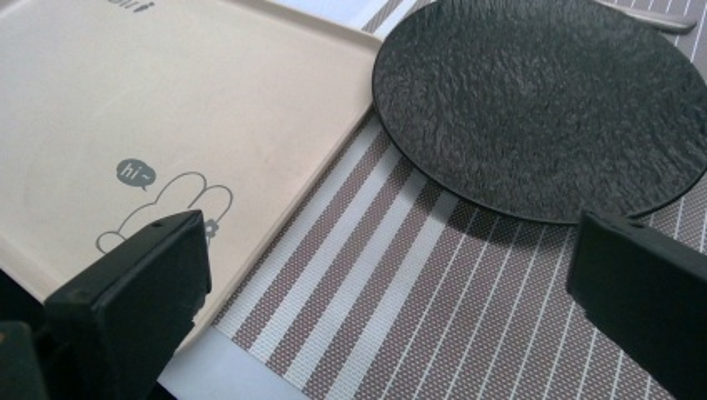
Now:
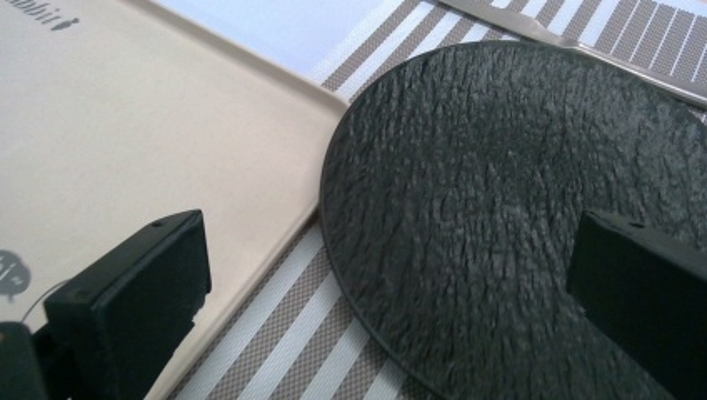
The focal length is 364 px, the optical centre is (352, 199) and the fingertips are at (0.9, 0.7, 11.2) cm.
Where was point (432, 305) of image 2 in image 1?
[471, 160]
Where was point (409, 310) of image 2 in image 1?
[454, 166]
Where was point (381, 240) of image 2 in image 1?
[425, 119]
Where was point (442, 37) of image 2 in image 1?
out of view
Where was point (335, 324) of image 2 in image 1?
[393, 187]
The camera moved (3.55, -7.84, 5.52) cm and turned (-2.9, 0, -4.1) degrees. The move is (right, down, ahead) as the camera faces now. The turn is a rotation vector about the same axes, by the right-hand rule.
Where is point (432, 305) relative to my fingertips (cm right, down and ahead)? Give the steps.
In image 1: (471, 160)
Lens distortion: small
With the camera's turn undone = (471, 160) rotated by (2.9, 0, 4.1) degrees = (475, 150)
Disparity in y = 150 − 305 = -155 px
Pixels from centre = 150 − 199 = -49 px
Depth = (focal length × move down − pixels from centre × move ahead) / disparity = (364 × (-7.84) − (-49) × 5.52) / (-155) = (-2853.76 − (-270.48)) / (-155) = -2583.28 / (-155) = 16.7 cm
Right of the camera = (x − centre x) × depth / focal length = (432 − 352) × 16.7 / 364 = 3.7 cm
Down from the camera = (y − centre y) × depth / focal length = (305 − 199) × 16.7 / 364 = 4.9 cm
Offset = (right, down, depth) − fingertips = (3.7, 4.9, 16.7) − (0.9, 0.7, 11.2) = (2.8, 4.2, 5.5) cm
Between the fingers? no
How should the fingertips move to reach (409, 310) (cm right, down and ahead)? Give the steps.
In image 1: (454, 166)
Lens distortion: small
With the camera's turn undone = (454, 166) rotated by (2.9, 0, 4.1) degrees = (457, 155)
Disparity in y = 155 − 310 = -155 px
Pixels from centre = 155 − 199 = -44 px
Depth = (focal length × move down − pixels from centre × move ahead) / disparity = (364 × (-7.84) − (-44) × 5.52) / (-155) = (-2853.76 − (-242.88)) / (-155) = -2610.88 / (-155) = 16.8 cm
Right of the camera = (x − centre x) × depth / focal length = (409 − 352) × 16.8 / 364 = 2.6 cm
Down from the camera = (y − centre y) × depth / focal length = (310 − 199) × 16.8 / 364 = 5.1 cm
Offset = (right, down, depth) − fingertips = (2.6, 5.1, 16.8) − (0.9, 0.7, 11.2) = (1.7, 4.4, 5.6) cm
Between the fingers? no
